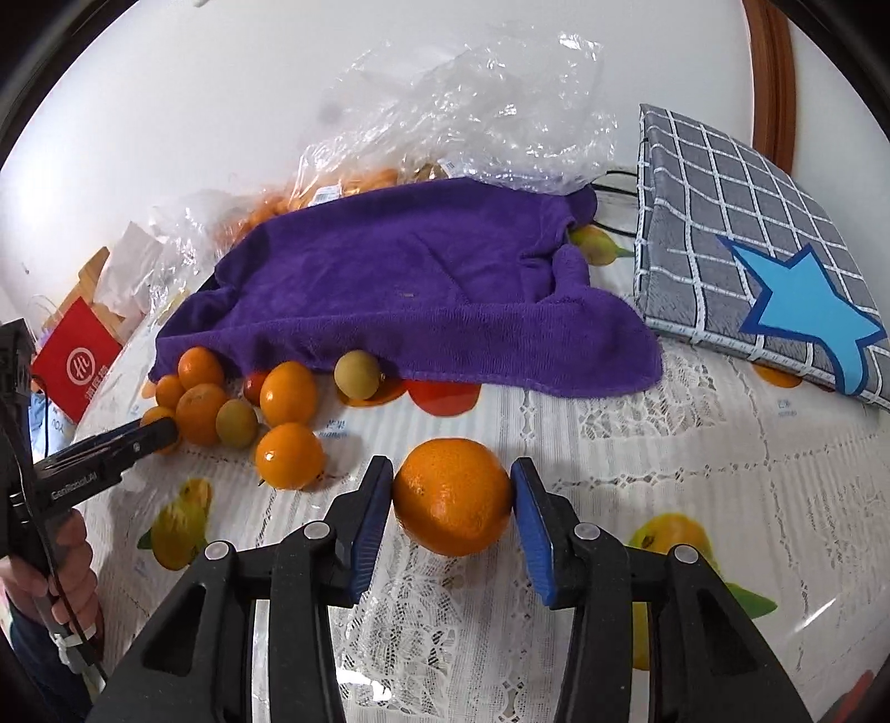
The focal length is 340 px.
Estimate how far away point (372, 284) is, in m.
0.24
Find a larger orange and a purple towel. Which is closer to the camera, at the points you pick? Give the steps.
Larger orange: at (452, 490), depth ~ 9.3 cm
Purple towel: at (459, 280), depth ~ 22.3 cm
Depths: 9.3 < 22.3
Answer: larger orange
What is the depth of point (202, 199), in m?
0.33
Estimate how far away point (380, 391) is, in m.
0.18
